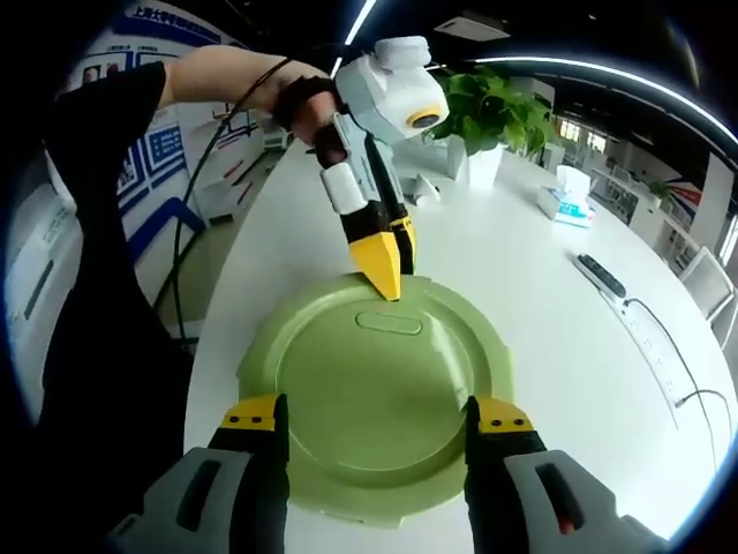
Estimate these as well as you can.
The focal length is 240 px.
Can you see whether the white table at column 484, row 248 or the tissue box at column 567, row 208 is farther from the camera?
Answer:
The tissue box.
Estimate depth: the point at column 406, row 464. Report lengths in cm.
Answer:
Approximately 10 centimetres.
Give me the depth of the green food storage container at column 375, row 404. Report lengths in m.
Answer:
Approximately 0.12 metres.
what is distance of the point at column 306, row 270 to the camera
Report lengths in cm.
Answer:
Approximately 31 centimetres.
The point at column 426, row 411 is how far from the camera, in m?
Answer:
Approximately 0.12 metres.
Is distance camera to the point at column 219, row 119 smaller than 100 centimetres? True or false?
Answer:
False.
